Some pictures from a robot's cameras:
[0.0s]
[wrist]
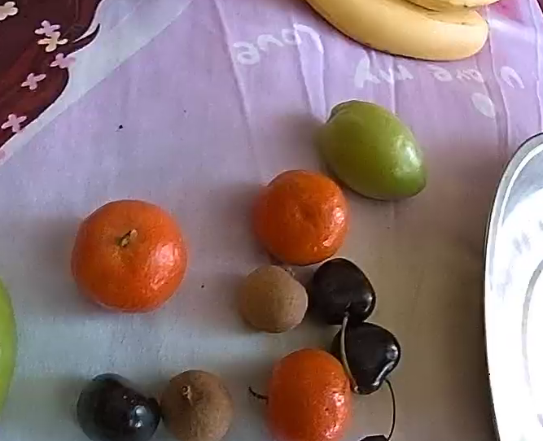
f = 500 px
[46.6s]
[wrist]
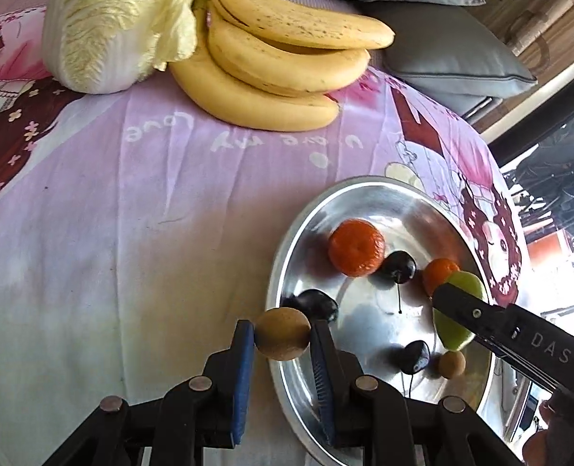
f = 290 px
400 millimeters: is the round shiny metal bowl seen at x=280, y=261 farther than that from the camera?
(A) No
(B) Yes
A
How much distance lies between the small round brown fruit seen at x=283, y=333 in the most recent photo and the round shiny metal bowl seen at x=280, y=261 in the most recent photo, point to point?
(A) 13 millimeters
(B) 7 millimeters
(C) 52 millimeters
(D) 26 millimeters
C
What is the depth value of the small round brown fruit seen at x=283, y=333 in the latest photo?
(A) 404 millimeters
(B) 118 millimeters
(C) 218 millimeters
B
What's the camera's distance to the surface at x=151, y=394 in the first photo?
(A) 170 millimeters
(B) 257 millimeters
A
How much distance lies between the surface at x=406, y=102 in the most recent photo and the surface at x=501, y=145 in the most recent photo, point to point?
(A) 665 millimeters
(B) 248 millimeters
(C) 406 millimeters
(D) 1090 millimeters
A
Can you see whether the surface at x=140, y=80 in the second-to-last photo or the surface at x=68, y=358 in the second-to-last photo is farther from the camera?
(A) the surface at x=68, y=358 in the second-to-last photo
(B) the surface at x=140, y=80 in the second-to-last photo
B
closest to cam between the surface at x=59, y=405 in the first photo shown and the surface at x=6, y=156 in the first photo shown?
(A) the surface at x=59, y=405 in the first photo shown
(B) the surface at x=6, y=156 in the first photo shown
A
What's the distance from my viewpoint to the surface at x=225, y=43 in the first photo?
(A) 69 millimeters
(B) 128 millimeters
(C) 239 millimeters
C
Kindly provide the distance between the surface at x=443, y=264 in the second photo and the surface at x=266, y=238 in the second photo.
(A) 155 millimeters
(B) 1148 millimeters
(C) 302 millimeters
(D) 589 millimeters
A
